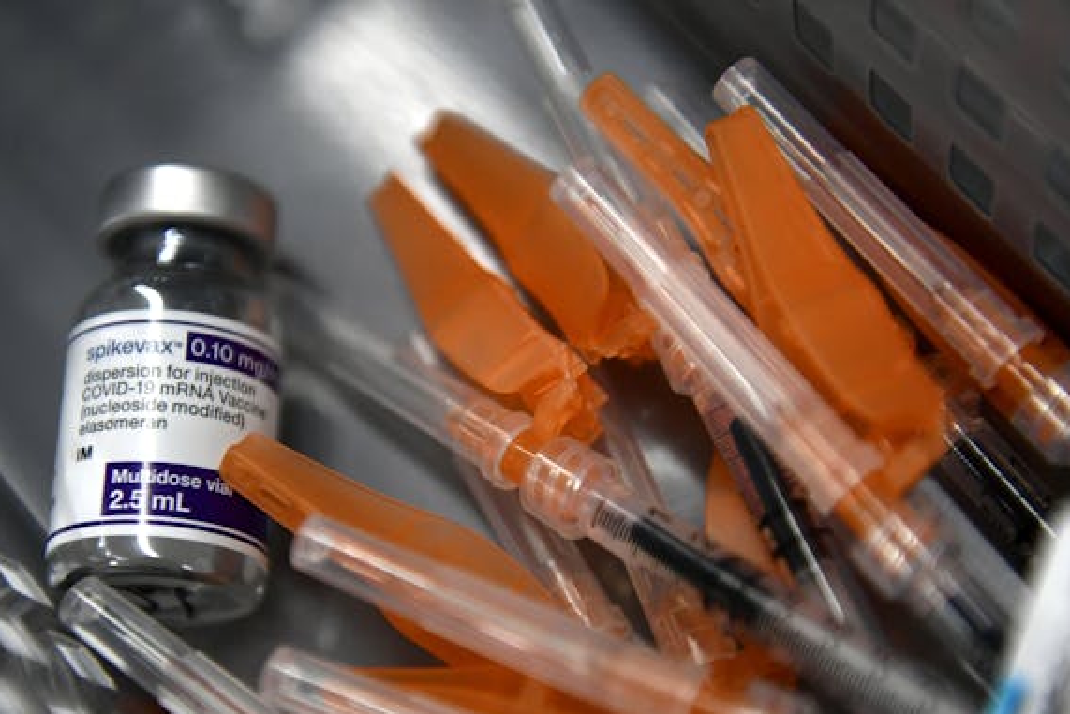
Is the gap between the camera and the syringe at <628, 675> smaller than 300 mm? Answer in JSON. -> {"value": true}
Ranking the spot at <1001, 606> and the spot at <362, 632> by distance from the camera, which comes out farther? Answer in JSON. -> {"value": "spot at <362, 632>"}
Distance between the spot at <984, 608> and the spot at <980, 490> please
Measure in mm. Answer in JSON. -> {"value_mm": 22}
Between the syringe at <628, 675> and the vaccine vial at <169, 396>, what's the distance, in mm? Answer in JSON. -> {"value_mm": 65}
Camera distance of the orange plastic cap at <375, 518>, in mm? Answer in JSON. -> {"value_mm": 230}
How much distance separates the camera from the vaccine vial at <169, 396>, in mm? Answer in JSON. -> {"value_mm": 232}
In this picture, how far from the camera is the spot at <984, 608>, in mm? Answer in JSON. -> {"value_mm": 210}
Between the orange plastic cap at <375, 518> and the spot at <1001, 606>, how far is it, in mm? Answer in JSON. -> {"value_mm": 70}
